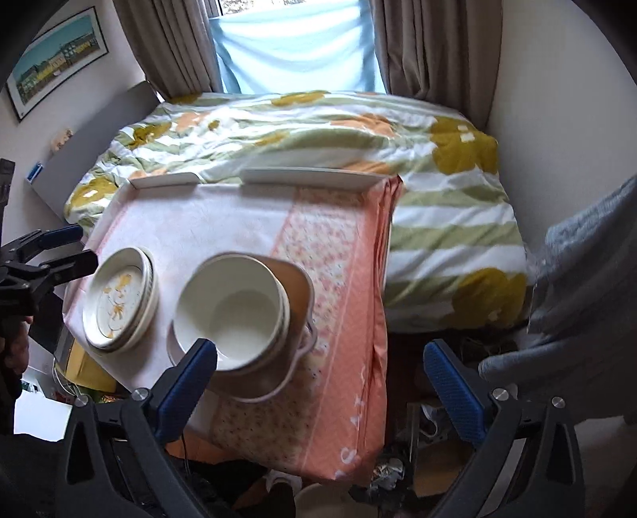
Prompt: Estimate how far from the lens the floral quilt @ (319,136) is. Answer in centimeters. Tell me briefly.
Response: Somewhere near 65.7 centimeters.

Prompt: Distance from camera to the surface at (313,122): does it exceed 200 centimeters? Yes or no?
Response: no

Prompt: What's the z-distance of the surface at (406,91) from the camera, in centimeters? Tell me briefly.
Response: Around 98.6 centimeters.

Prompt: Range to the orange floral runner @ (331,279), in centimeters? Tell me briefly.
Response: Estimated at 30.6 centimeters.

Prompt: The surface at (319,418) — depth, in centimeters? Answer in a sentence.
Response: It's roughly 22.4 centimeters from the lens.

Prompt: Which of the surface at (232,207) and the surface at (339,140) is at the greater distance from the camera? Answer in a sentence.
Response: The surface at (339,140) lies farther out.

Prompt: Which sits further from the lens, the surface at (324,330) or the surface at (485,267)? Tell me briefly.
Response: Looks like the surface at (485,267).

